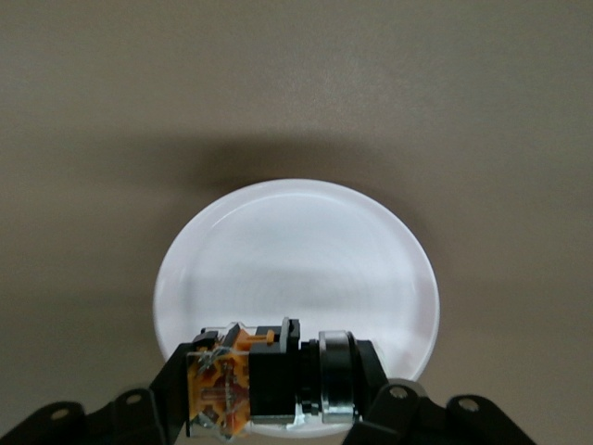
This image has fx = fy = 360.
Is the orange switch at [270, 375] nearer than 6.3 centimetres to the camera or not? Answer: No
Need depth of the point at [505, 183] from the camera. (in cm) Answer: Around 22.2 centimetres.
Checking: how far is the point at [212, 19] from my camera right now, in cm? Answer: Estimated at 19.9 centimetres.
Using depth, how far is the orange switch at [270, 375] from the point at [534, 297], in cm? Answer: My estimate is 20.3 centimetres.
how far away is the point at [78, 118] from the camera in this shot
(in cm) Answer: That's 21.3 centimetres.
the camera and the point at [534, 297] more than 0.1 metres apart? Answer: Yes
